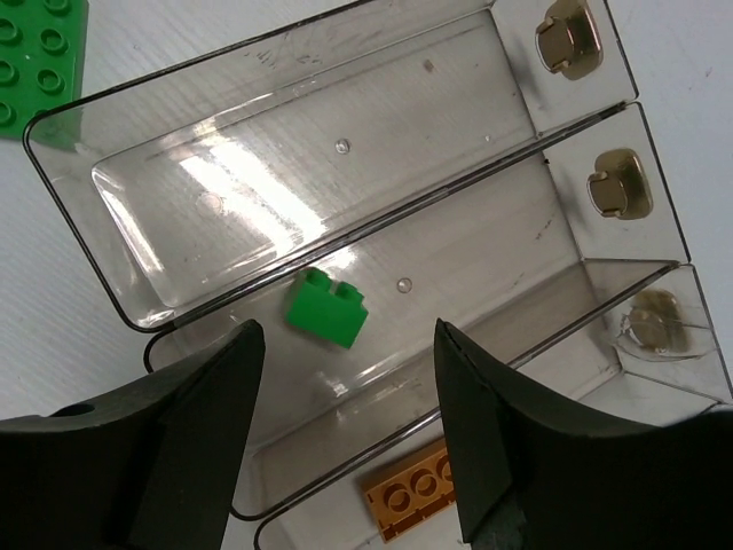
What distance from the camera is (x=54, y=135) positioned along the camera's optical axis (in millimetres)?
152

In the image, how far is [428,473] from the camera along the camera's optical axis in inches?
9.33

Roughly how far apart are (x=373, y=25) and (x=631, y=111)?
12.2 cm

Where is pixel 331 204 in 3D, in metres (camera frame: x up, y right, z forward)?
(0.039, -0.018, 0.226)

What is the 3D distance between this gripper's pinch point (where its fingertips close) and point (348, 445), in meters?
0.07

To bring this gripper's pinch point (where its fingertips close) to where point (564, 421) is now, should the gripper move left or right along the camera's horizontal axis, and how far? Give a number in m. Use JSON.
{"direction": "right", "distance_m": 0.037}

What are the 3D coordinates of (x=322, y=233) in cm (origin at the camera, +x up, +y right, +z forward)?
(2.4, -2.2, 22.5)

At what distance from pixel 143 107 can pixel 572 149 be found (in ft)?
0.68

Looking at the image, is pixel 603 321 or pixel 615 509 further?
pixel 603 321

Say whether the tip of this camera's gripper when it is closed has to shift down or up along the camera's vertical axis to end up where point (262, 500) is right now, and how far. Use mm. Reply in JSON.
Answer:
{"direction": "down", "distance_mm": 69}

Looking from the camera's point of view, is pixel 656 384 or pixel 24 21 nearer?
pixel 24 21

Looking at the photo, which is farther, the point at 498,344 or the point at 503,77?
the point at 503,77

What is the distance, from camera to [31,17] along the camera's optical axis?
18.0 centimetres

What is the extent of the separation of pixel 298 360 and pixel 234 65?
135 millimetres

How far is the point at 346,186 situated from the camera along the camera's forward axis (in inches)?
8.95

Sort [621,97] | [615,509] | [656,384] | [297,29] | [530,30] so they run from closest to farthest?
[615,509] < [297,29] < [621,97] < [530,30] < [656,384]

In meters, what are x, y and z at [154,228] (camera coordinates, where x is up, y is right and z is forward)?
(0.024, -0.097, 0.204)

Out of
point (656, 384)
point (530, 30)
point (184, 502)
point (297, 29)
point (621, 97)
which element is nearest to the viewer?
point (184, 502)

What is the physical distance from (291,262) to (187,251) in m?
0.07

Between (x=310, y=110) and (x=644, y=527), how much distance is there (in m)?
0.21

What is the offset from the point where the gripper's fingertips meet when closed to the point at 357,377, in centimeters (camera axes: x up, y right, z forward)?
(-3.4, 0.2, 8.6)

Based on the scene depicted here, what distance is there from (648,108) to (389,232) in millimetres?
191

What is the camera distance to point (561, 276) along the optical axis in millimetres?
266

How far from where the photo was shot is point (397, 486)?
23.4cm

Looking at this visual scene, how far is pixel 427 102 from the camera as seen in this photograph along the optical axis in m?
0.24

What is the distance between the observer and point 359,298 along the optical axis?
0.20 metres

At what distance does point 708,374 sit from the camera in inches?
8.98
